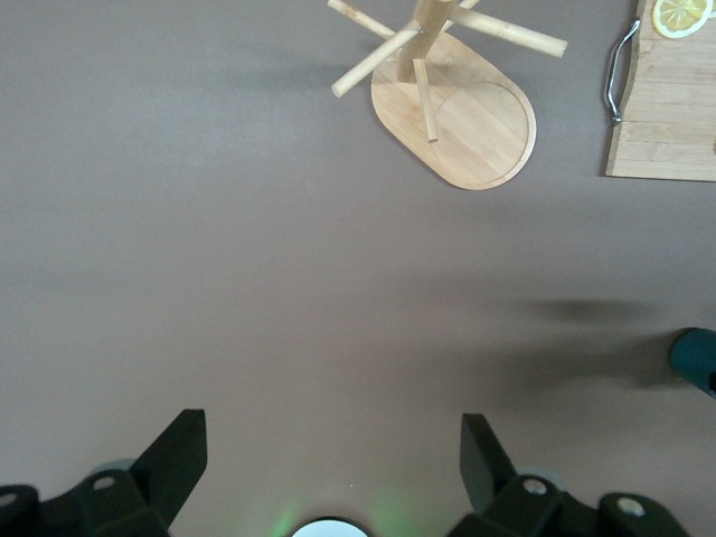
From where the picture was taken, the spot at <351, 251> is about 23 inches away.
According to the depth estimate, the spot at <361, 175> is 22 inches from the camera.
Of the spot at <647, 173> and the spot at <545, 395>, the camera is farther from the spot at <545, 395>.
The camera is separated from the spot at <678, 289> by 23 inches.
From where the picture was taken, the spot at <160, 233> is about 23 inches away.
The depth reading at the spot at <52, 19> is 20 inches.
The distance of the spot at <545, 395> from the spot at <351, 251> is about 14 inches.
